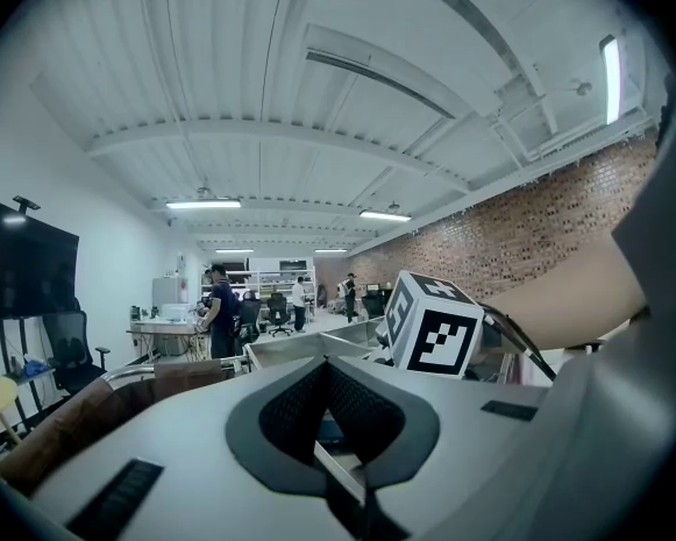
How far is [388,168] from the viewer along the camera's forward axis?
247.8cm

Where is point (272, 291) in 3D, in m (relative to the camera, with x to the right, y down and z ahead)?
(-1.746, 0.566, 4.512)

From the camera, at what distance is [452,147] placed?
1.947 meters

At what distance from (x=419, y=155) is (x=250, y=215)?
3449mm

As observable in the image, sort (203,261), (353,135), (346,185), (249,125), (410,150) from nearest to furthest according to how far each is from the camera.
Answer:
(249,125), (353,135), (410,150), (346,185), (203,261)

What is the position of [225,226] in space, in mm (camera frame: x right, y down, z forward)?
(-2759, -1091, 3772)

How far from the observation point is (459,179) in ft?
9.121

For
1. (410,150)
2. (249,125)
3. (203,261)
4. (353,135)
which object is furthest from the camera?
(203,261)

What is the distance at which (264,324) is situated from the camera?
4.689m

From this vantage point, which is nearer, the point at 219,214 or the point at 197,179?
the point at 197,179

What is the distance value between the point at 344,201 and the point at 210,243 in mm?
3618

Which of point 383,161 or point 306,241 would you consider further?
point 306,241

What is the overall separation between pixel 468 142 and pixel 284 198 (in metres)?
3.170

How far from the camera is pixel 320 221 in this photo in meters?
4.262

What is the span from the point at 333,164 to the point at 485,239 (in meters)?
3.237

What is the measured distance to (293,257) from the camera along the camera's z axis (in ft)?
15.145

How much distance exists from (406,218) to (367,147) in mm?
2123

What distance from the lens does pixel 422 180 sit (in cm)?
279.5

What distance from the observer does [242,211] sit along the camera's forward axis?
10.764ft

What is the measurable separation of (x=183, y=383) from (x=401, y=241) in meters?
4.895

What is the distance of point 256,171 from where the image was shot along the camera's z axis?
222.4cm

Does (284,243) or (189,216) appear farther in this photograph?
(284,243)

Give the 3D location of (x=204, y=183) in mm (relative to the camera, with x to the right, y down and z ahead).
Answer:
(-2069, -1368, 2148)
